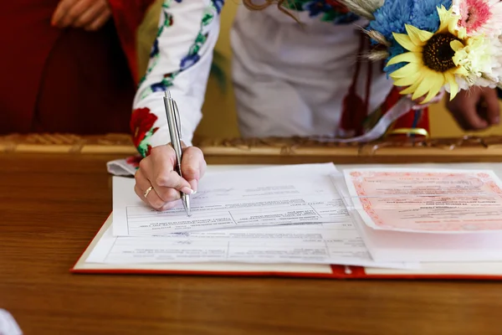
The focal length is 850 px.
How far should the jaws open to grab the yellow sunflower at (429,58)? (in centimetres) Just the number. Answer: 10.1
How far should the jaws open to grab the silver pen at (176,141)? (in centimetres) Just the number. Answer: 1.1
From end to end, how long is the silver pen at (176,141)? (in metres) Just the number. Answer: 0.132
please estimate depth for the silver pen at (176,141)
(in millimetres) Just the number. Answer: 897
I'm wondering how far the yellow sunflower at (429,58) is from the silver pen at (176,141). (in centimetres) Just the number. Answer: 28.0
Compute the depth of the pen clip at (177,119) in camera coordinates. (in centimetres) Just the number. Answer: 91.4
